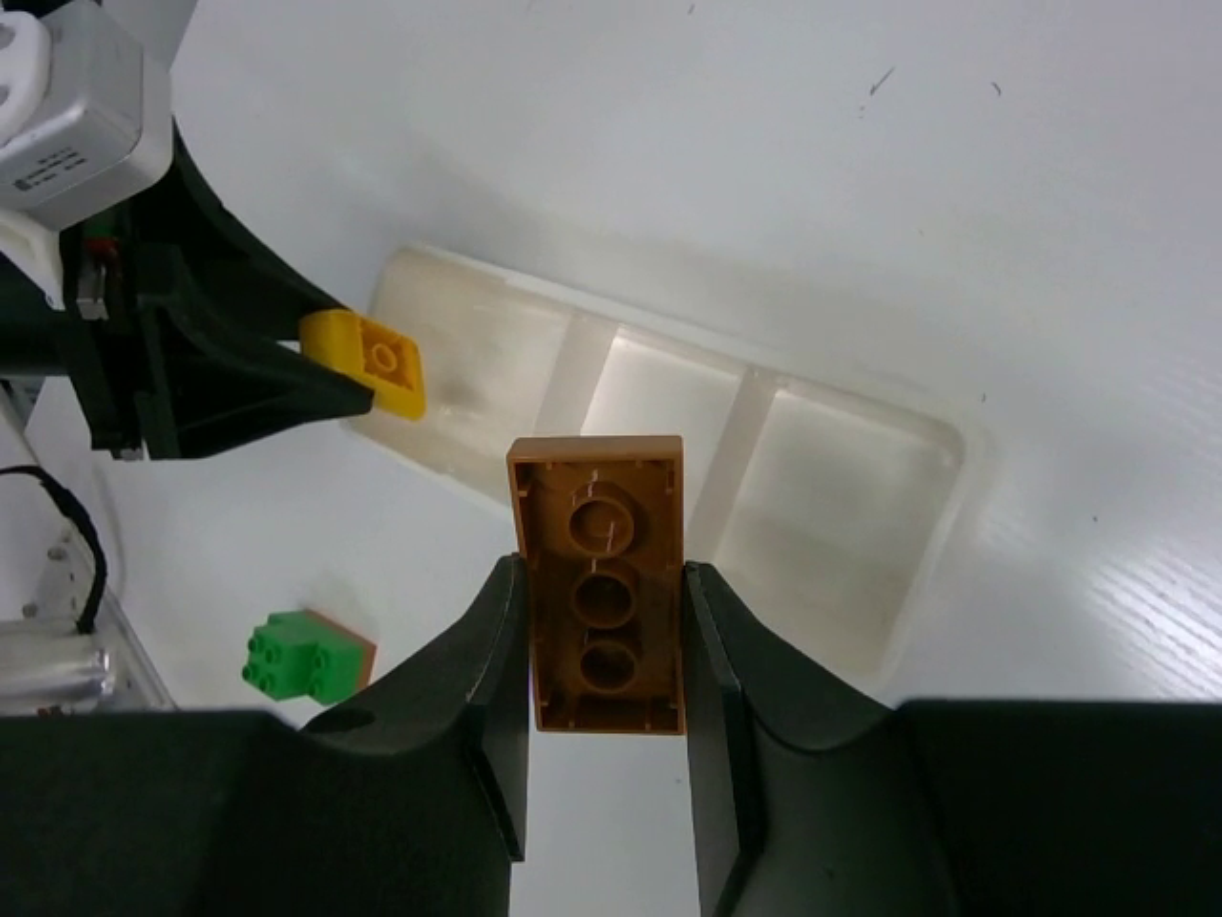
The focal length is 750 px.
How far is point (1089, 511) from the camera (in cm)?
25.8
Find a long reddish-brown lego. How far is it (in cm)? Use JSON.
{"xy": [596, 497], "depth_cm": 13.5}
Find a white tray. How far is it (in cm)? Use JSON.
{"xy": [825, 491], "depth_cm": 30.1}
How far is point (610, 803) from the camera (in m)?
0.342
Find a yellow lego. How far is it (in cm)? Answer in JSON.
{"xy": [340, 339], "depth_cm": 31.9}
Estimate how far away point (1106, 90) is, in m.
0.265
